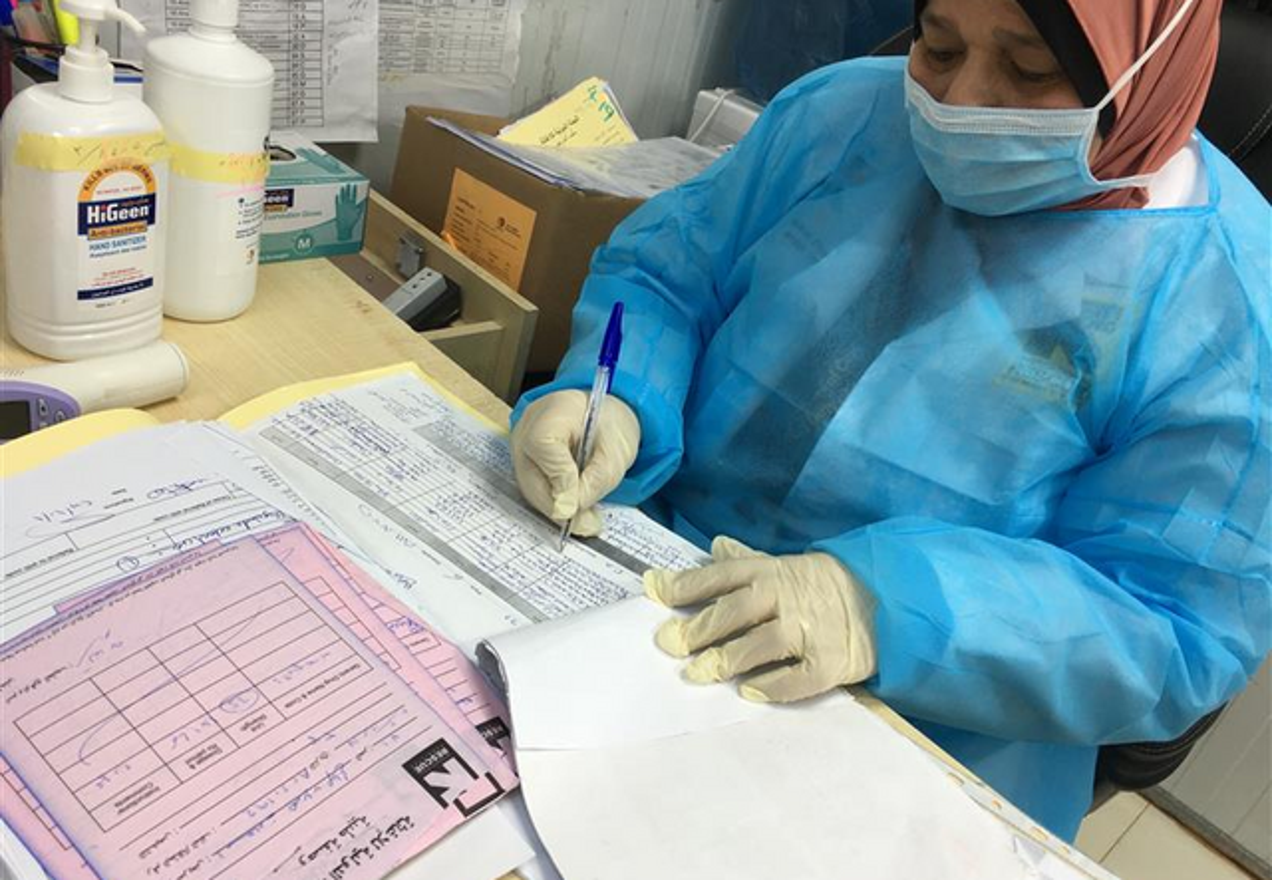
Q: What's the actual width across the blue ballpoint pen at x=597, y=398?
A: 0.8 centimeters.
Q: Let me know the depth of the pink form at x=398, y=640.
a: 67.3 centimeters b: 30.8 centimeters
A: a
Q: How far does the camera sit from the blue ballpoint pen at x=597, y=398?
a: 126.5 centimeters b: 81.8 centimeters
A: b
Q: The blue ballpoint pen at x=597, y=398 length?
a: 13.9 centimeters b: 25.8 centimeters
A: a
